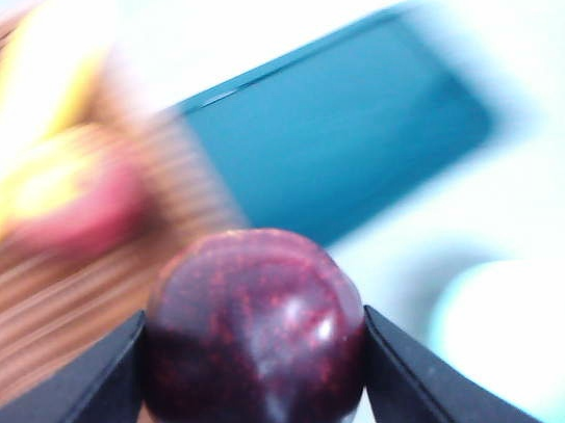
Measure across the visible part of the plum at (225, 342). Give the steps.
Real size ≈ 5.0 cm
Edges: (143, 342), (363, 342)
Apparent size = 363 - 143 = 220 px
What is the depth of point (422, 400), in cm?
8.2
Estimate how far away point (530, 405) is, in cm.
31.3
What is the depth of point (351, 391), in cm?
10.1
